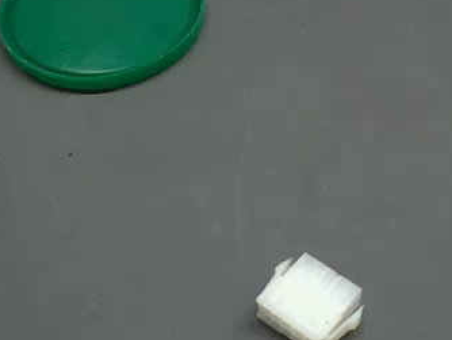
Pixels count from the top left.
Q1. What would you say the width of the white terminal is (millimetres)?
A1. 28

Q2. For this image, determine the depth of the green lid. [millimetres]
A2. 352

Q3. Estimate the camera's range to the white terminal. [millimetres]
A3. 255

